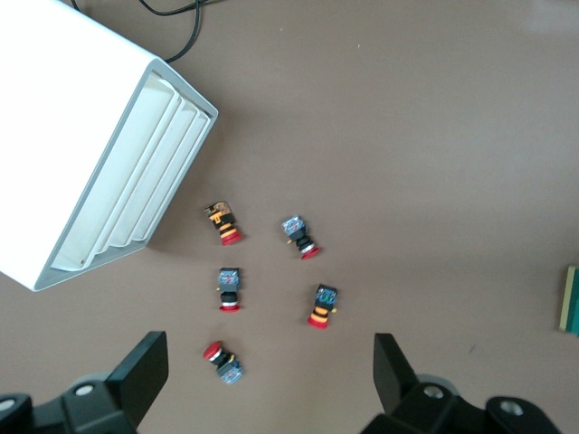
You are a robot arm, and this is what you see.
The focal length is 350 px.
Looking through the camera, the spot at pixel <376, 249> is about 64.8 centimeters away.
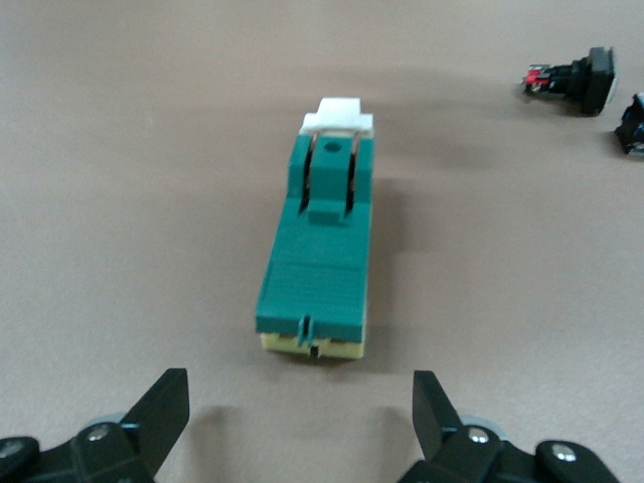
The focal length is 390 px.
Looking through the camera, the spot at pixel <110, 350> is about 17.3 centimeters away.
